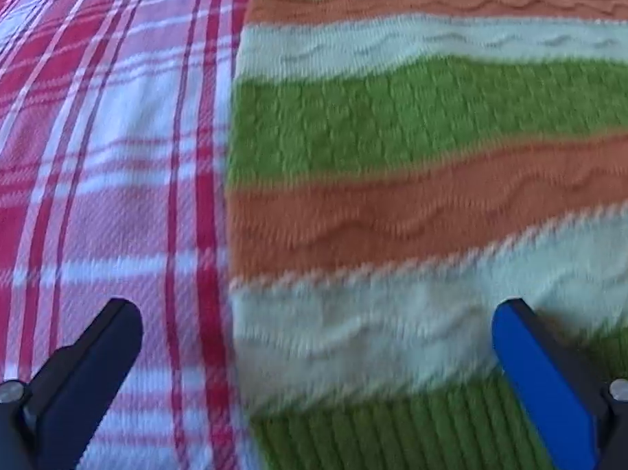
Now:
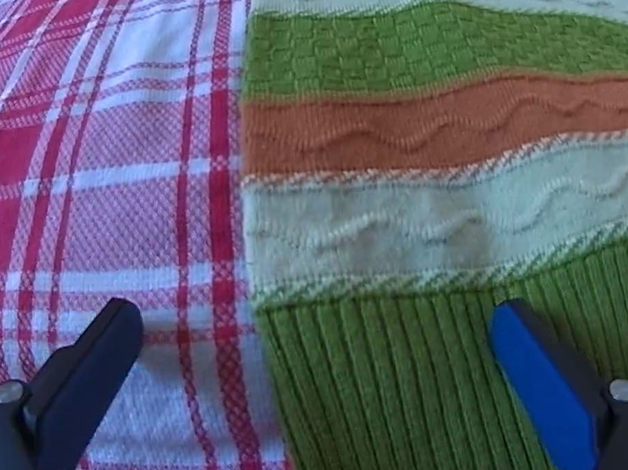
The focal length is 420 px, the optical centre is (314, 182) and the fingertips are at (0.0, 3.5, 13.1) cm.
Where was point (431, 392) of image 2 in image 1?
out of view
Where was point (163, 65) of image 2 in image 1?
[146, 141]
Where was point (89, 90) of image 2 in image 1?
[72, 168]
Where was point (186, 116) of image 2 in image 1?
[171, 202]
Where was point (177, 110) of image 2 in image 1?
[162, 196]
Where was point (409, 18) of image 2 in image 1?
[404, 79]
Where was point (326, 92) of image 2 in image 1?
[316, 176]
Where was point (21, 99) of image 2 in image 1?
[6, 173]
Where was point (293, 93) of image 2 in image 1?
[281, 179]
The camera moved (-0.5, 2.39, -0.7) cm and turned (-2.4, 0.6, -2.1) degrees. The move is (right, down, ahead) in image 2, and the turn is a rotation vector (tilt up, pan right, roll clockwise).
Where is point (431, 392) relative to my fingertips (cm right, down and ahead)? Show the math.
Match in image 1: out of view, so can't triangulate
Depth by eye ≈ 9.4 cm
Right of the camera ≈ 3.0 cm
Down from the camera ≈ 5.3 cm
Offset = (right, down, depth) - fingertips = (3.0, 5.3, 9.4) - (0.0, 3.5, 13.1) = (3.0, 1.8, -3.7) cm
Would the fingertips close on that exact spot? maybe
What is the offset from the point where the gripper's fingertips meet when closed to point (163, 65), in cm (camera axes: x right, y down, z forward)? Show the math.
Match in image 1: (146, 141)
Lens distortion: too large to triangulate
Depth by eye ≈ 16.5 cm
Right of the camera ≈ -6.4 cm
Down from the camera ≈ -5.0 cm
Offset = (right, down, depth) - fingertips = (-6.4, -5.0, 16.5) - (0.0, 3.5, 13.1) = (-6.4, -8.5, 3.4) cm
Would the fingertips close on that exact spot? no
